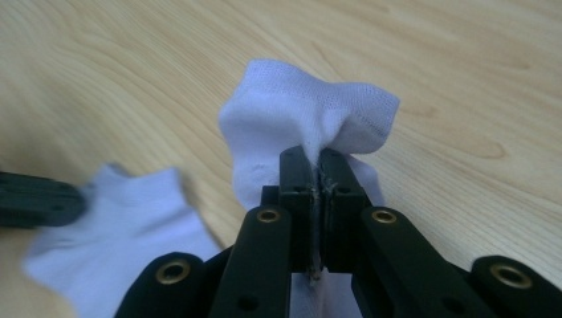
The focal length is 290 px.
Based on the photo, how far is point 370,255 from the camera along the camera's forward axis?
6.4 centimetres

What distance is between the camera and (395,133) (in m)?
0.172

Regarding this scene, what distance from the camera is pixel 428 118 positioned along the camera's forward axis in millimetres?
173

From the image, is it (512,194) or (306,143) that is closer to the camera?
(306,143)

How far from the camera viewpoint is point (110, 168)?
183 mm

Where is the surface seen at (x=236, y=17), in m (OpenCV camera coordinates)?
(-0.037, -0.118, 0.240)

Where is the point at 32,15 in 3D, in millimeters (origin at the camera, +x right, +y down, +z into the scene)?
(-251, -145, 291)

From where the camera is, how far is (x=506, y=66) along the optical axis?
180mm

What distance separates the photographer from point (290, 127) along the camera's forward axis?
0.334 ft

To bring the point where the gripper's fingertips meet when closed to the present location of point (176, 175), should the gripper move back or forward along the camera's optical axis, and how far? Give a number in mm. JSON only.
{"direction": "forward", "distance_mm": 57}

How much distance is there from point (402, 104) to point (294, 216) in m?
0.136

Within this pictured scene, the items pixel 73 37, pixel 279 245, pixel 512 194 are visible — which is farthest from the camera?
pixel 73 37

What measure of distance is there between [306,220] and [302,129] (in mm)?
36

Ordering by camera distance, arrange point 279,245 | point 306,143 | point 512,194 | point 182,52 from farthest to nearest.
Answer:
1. point 182,52
2. point 512,194
3. point 306,143
4. point 279,245

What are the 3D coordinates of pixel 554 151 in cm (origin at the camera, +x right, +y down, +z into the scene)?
(14.7, -0.4, 15.3)

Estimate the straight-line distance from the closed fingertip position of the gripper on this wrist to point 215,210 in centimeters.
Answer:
7.7

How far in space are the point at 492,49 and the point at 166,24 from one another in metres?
0.251

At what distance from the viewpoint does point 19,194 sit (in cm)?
15.0

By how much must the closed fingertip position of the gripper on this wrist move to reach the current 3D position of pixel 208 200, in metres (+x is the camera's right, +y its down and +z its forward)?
(-0.052, 0.019, 0.060)

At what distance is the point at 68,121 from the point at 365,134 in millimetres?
225

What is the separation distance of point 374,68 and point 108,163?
0.632 feet

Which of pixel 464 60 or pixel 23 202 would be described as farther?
pixel 464 60

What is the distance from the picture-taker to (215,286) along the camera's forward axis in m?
0.061

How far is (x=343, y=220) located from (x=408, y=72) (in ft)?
0.499

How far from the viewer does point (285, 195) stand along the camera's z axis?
0.250 ft

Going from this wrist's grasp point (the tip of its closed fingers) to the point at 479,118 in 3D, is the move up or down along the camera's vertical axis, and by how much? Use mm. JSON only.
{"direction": "up", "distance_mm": 30}

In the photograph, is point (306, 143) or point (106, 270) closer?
point (306, 143)
